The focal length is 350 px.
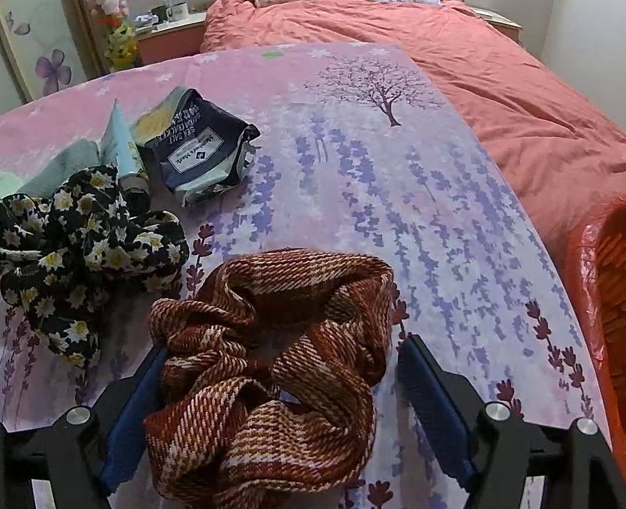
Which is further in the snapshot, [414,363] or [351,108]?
[351,108]

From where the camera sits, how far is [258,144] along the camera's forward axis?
0.680ft

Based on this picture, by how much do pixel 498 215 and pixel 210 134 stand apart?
162 millimetres

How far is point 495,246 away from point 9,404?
245 millimetres

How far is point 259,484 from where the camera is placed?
7.2 centimetres

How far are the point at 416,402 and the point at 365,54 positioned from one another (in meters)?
0.33

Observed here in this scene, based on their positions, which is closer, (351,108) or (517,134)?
(351,108)

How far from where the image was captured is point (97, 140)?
0.23 metres

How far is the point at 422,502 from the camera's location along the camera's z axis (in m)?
0.09

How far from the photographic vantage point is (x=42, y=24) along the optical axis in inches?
42.52

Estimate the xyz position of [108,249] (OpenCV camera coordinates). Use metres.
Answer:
(-0.070, -0.002, 0.105)

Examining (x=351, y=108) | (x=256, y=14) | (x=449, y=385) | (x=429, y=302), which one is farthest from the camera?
(x=256, y=14)

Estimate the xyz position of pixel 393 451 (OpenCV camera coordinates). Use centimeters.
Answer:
(2.8, 6.6, 10.2)

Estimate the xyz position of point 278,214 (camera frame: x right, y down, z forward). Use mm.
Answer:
(-17, -19, 168)

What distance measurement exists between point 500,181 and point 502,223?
0.120ft

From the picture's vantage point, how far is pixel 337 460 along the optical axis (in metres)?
0.08

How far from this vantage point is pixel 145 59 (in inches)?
62.25

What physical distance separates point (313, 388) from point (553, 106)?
1.17m

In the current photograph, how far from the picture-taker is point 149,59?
1.59m

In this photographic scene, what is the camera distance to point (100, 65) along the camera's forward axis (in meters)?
1.74

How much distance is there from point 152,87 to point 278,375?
30.7 cm

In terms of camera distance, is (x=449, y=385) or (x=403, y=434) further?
(x=403, y=434)

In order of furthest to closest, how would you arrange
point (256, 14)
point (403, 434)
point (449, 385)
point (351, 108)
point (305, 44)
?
point (256, 14) → point (305, 44) → point (351, 108) → point (403, 434) → point (449, 385)
